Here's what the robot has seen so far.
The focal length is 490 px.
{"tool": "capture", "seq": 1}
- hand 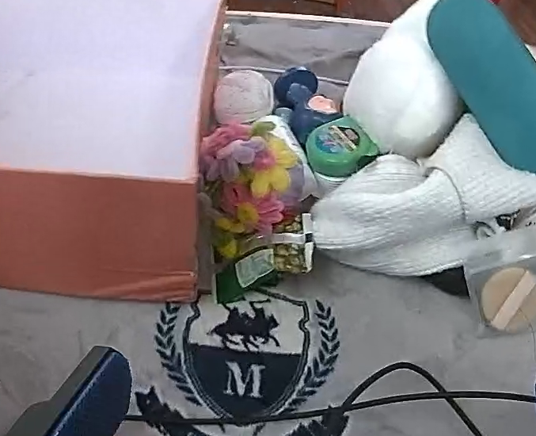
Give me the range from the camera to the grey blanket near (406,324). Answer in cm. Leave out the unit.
35.0
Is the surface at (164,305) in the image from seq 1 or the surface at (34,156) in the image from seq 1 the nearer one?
surface at (164,305) in the image from seq 1
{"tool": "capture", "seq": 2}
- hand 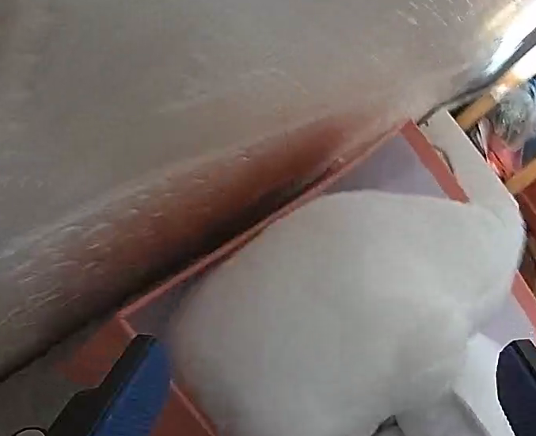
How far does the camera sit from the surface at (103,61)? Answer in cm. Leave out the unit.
11.8
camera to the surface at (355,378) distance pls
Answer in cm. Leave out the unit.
18.7
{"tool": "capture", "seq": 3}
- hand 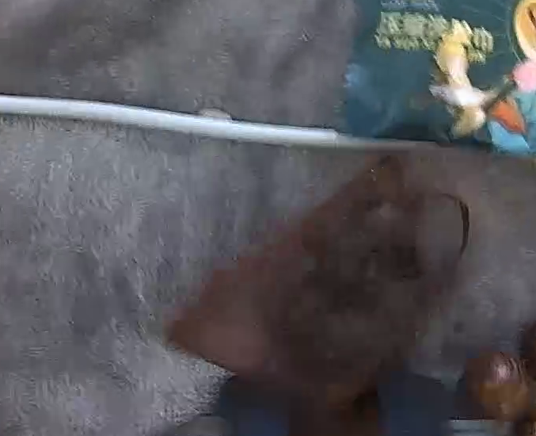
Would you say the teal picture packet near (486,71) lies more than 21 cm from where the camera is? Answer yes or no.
no
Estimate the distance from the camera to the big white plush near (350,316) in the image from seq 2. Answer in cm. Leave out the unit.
19.3
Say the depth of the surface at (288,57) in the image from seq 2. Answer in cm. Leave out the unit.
19.5
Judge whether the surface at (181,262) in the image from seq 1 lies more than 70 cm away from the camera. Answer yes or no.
no
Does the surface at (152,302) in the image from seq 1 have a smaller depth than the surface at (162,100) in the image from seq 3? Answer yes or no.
no
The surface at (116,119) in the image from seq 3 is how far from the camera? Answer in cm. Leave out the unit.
10.3
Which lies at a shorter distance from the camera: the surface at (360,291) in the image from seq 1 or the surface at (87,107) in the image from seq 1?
surface at (360,291) in the image from seq 1
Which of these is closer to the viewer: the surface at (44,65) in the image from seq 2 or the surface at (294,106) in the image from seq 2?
surface at (44,65) in the image from seq 2
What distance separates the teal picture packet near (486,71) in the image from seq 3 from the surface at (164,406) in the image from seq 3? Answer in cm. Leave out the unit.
10.7
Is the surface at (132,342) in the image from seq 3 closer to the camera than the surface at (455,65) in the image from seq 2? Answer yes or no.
yes
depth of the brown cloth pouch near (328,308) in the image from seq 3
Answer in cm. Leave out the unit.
10.2
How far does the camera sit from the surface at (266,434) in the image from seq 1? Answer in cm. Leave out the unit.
29.1
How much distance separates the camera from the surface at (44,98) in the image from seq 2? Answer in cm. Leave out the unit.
11.3
